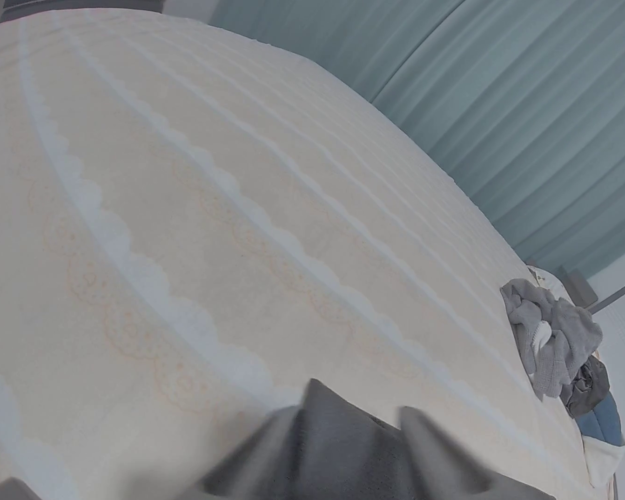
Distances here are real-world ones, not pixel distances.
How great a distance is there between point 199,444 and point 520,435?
0.272 metres

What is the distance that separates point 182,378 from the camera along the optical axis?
0.075m

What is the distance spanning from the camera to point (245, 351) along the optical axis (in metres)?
0.093

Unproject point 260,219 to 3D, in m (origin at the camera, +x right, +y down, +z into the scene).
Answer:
(-0.032, -0.019, 0.150)

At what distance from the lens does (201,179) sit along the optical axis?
0.481ft

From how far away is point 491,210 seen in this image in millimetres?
1147

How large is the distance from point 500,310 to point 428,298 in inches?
8.13

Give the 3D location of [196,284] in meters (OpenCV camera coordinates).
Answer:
(-0.051, 0.014, 0.102)

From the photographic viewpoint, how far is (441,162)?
3.949ft

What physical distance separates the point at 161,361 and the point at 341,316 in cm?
9.1

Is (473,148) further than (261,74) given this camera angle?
Yes

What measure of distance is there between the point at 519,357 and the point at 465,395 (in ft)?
0.634

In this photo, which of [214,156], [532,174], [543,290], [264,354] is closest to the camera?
[264,354]

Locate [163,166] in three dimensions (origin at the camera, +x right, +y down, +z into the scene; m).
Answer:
(-0.092, -0.053, 0.137)

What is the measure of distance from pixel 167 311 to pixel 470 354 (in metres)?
0.226

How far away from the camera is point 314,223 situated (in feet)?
0.576

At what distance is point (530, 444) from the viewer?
0.132m

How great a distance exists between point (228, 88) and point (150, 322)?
297 mm

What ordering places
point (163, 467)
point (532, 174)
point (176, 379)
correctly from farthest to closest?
point (532, 174) → point (176, 379) → point (163, 467)

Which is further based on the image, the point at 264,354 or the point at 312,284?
the point at 312,284

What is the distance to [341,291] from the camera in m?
0.144

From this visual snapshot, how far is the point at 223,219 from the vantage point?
134mm
